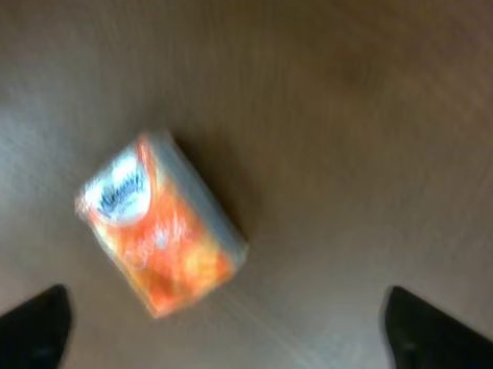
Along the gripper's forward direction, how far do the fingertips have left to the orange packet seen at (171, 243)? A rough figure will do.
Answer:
Approximately 6 centimetres.
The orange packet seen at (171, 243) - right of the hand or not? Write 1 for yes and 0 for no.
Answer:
0
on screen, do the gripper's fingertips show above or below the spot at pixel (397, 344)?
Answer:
Above.
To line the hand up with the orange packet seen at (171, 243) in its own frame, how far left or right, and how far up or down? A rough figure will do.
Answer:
2 centimetres to the left; 2 centimetres down.
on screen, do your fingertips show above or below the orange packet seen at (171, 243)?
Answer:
Below.
